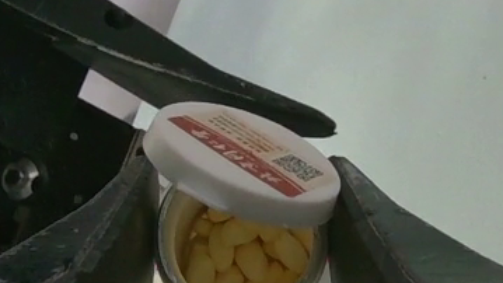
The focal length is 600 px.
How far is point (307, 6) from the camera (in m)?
0.60
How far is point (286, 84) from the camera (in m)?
0.60
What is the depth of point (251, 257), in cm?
12.6
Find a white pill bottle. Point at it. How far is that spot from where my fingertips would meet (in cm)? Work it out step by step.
Where the fingertips would meet: pixel (243, 168), depth ≈ 14.9 cm
White pill bottle: pixel (251, 194), depth ≈ 11.3 cm
Forward = object depth - fingertip depth = 11.3 - 14.9 = -3.6 cm
Right of the fingertips ≈ 0.2 cm
Down from the fingertips ≈ 0.1 cm
Total distance = sqrt(forward^2 + right^2 + down^2) = sqrt((-3.6)^2 + 0.2^2 + 0.1^2) = 3.6 cm
